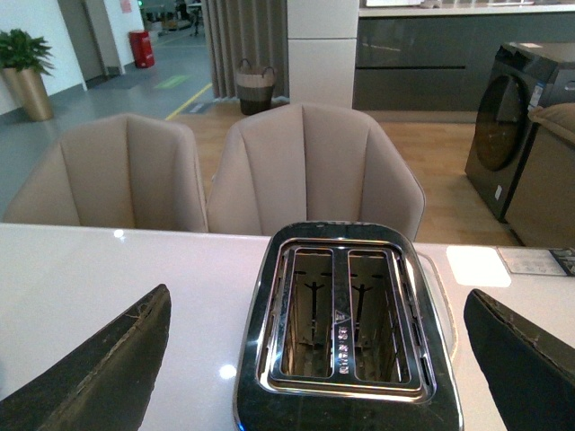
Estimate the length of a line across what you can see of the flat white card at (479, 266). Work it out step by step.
True size ≈ 9.5 cm
Opposite edges: (450, 265), (505, 267)
Apparent size = sqrt((505 - 450)^2 + (267 - 265)^2) = 55 px
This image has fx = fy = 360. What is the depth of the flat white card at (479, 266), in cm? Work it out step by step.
Depth = focal length * true size / apparent size = 360 * 9.5 / 55 = 62.2 cm
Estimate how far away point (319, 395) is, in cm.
23.1
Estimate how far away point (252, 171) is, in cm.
83.6
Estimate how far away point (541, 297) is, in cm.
56.5
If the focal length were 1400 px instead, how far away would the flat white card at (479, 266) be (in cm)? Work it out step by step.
Depth = focal length * true size / apparent size = 1400 * 9.5 / 55 = 241.8 cm
